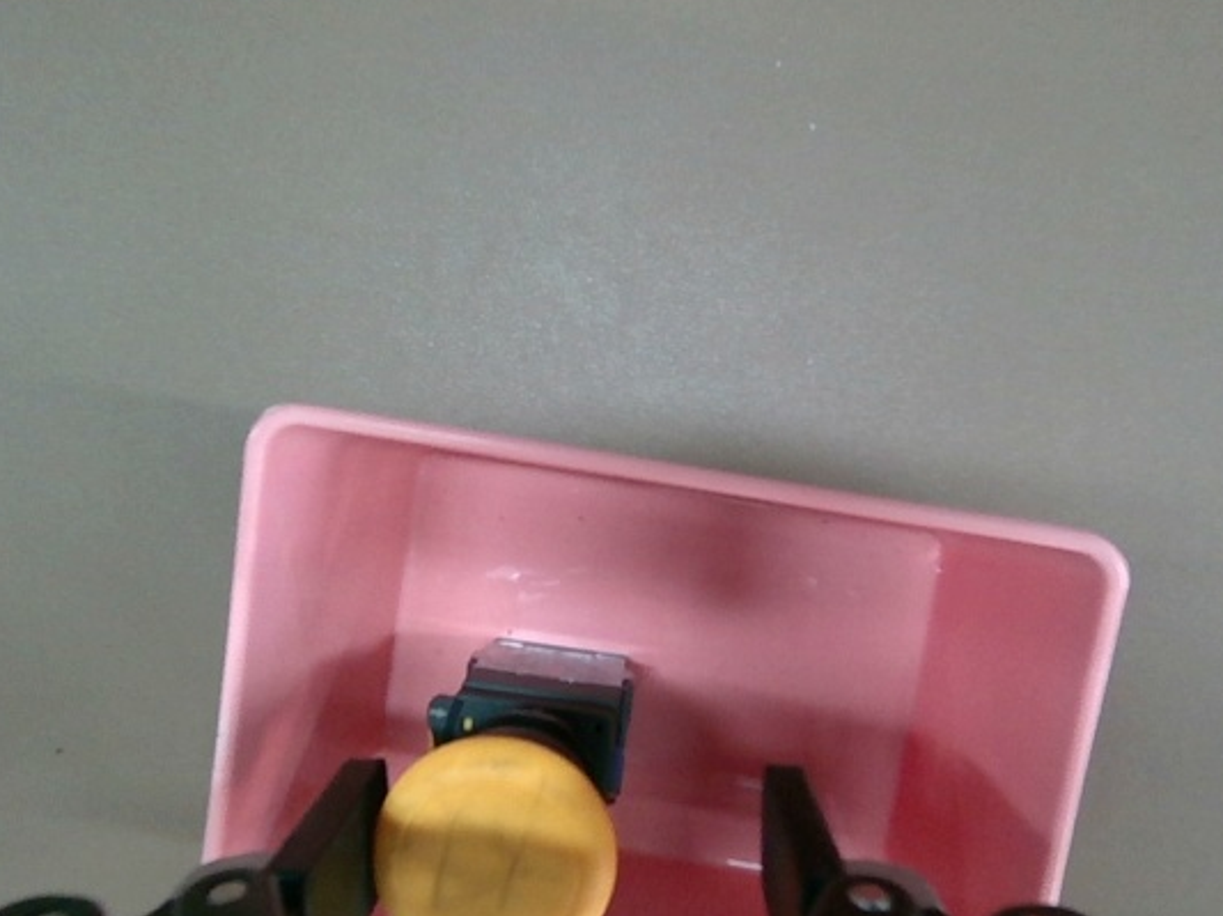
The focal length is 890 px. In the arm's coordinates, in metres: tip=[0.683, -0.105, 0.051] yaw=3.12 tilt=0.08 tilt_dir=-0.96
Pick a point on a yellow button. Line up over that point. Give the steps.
Yellow button: at (496, 855)
Spot straight below the gripper: (580, 806)
Error right in the image: about -0.011 m
Error up in the image: about 0.003 m
Image right, in the arm's axes = (cos(yaw), sin(yaw)) = (cos(3.12), sin(3.12)) = (-1.000, 0.022)
Image up, in the arm's axes = (-sin(yaw), cos(yaw)) = (-0.022, -1.000)
Move = error right * image right + error up * image up = -0.011 * (-1.000, 0.022) + 0.003 * (-0.022, -1.000) = (0.011, -0.003) m
Target = tip + move = (0.683, -0.105) + (0.011, -0.003) = (0.694, -0.108) m
Length of the move = sqrt(0.011^2 + (-0.003)^2) = 0.011 m
Lined up to begin with (within 0.02 m)? 0.011 < 0.02, so yes
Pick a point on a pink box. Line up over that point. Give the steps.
Pink box: at (1001, 666)
Spot straight below the gripper: (580, 806)
Error right in the image: about 0.083 m
Error up in the image: about 0.021 m
Image right, in the arm's axes = (cos(yaw), sin(yaw)) = (cos(3.12), sin(3.12)) = (-1.000, 0.022)
Image up, in the arm's axes = (-sin(yaw), cos(yaw)) = (-0.022, -1.000)
Move = error right * image right + error up * image up = 0.083 * (-1.000, 0.022) + 0.021 * (-0.022, -1.000) = (-0.083, -0.019) m
Target = tip + move = (0.683, -0.105) + (-0.083, -0.019) = (0.600, -0.124) m
Length of the move = sqrt((-0.083)^2 + (-0.019)^2) = 0.085 m
Lined up to begin with (within 0.02 m)? 0.085 >= 0.02, so no
